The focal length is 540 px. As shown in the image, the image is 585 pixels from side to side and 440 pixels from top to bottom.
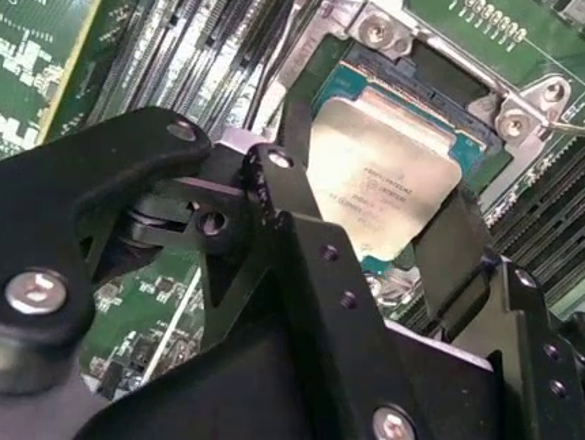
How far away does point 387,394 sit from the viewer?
0.213ft

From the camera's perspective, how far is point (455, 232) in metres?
0.138

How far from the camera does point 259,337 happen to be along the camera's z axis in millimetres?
75

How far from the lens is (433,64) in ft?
0.461

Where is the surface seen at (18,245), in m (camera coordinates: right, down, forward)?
(-0.032, 0.003, 0.067)

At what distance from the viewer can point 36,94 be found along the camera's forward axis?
16.0cm

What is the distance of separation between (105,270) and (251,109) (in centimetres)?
7.2

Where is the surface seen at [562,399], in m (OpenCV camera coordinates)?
(0.042, 0.028, 0.081)

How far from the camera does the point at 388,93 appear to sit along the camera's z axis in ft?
0.453

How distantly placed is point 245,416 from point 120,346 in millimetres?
167

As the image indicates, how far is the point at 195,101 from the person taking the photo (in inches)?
6.05

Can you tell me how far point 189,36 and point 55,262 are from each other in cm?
9.3

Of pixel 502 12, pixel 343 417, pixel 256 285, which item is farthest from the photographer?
pixel 502 12

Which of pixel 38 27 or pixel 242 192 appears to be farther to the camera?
pixel 38 27

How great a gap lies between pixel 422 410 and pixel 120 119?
0.071m

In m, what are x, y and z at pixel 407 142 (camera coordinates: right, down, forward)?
(0.030, -0.020, 0.138)

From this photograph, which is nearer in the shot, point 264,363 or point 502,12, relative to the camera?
point 264,363

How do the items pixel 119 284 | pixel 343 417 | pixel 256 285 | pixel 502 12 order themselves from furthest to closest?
pixel 119 284 > pixel 502 12 > pixel 256 285 > pixel 343 417

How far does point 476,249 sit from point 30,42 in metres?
0.131

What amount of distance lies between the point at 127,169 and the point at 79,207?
0.53 inches

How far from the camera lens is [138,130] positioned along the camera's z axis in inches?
3.90

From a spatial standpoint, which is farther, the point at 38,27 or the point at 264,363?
the point at 38,27

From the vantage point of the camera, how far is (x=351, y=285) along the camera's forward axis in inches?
3.19
